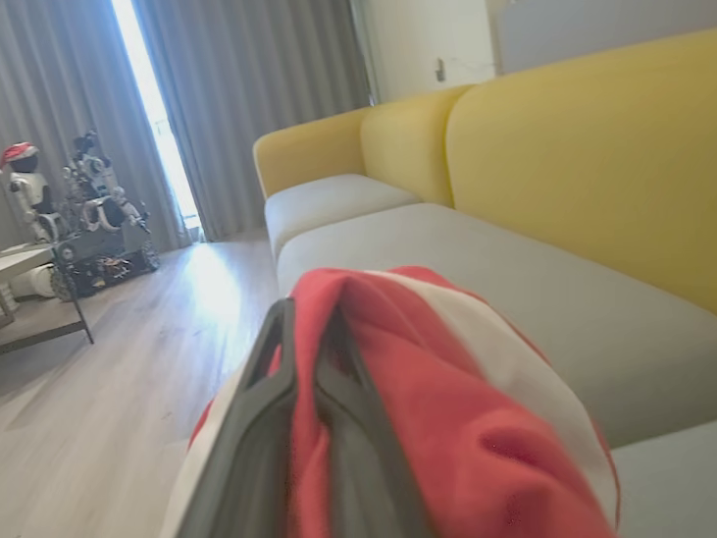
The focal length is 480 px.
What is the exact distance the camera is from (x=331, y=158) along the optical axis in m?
2.768

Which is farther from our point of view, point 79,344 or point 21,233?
point 21,233

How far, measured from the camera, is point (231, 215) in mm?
3598

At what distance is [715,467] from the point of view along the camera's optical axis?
386 mm

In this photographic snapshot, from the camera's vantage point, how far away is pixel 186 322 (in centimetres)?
202.2

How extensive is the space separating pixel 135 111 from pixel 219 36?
0.798 m

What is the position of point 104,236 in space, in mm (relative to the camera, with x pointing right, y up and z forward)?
(-1665, 219, 2978)

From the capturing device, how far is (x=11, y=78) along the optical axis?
3067 mm

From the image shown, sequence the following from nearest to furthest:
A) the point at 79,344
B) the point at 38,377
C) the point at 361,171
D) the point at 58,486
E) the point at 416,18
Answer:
the point at 58,486 → the point at 38,377 → the point at 79,344 → the point at 416,18 → the point at 361,171

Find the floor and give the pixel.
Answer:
(207,266)

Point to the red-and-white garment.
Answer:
(487, 447)

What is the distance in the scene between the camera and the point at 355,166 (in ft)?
9.076

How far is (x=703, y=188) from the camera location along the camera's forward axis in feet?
2.249

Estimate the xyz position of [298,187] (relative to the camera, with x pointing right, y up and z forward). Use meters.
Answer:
(-0.320, 0.438, 2.544)

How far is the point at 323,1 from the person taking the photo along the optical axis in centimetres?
338.5

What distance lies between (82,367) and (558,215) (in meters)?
1.715

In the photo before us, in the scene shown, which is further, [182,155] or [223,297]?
[182,155]

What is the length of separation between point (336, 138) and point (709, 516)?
259.3 centimetres

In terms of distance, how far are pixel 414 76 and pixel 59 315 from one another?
235.4cm
